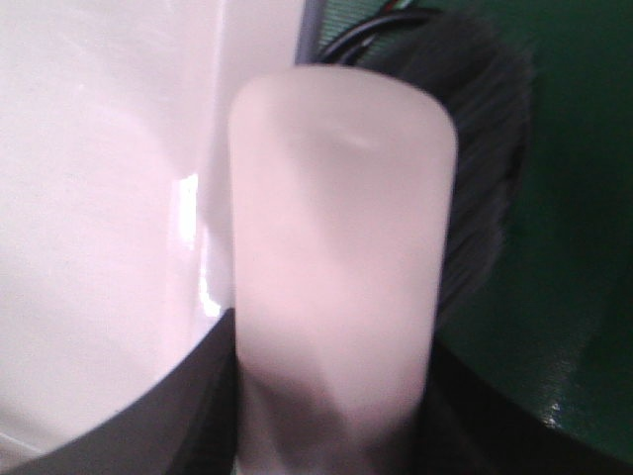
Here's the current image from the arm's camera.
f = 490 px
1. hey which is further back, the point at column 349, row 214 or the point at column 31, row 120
The point at column 31, row 120
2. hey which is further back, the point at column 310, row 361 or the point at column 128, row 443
The point at column 310, row 361
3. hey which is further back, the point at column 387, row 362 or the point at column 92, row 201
The point at column 92, row 201
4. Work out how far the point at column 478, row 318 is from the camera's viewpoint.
About 0.197 m
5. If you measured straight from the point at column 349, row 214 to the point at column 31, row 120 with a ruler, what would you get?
About 0.157 m
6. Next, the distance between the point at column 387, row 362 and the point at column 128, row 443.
About 0.045 m
